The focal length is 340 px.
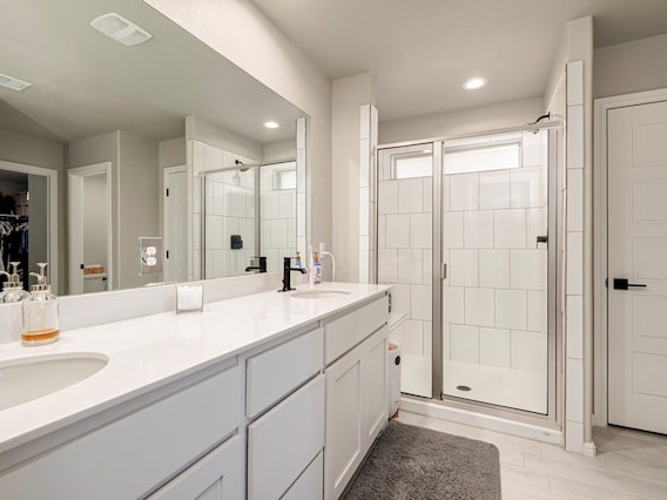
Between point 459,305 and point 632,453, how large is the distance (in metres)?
1.22

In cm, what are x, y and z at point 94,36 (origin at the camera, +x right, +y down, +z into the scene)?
(-77, -69, 109)

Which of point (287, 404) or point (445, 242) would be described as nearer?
point (287, 404)

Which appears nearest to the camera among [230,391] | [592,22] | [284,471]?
[230,391]

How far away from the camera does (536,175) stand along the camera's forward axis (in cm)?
239

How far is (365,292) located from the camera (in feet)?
6.08

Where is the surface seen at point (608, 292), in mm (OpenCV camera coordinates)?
(1779, 278, 2202)

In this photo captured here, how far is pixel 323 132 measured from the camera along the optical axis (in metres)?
2.47

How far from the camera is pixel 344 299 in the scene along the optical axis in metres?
1.60

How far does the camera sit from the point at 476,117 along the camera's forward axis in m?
3.14

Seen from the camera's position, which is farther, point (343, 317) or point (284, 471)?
point (343, 317)

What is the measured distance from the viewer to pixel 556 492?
1.61 metres

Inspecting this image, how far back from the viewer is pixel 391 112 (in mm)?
3270

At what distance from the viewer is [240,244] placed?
70.5 inches

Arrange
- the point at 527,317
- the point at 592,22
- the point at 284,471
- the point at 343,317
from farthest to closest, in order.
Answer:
the point at 527,317 → the point at 592,22 → the point at 343,317 → the point at 284,471

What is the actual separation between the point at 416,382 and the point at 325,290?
1.16 meters

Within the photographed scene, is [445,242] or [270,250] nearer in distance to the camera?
[270,250]

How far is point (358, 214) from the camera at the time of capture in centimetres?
250

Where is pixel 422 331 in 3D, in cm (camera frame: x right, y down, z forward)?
(70, 65, 269)

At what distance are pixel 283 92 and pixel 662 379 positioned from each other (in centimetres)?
291

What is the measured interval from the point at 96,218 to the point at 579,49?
2.55 metres

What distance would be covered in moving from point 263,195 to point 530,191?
1.88 meters

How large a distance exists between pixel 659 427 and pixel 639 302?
0.77m
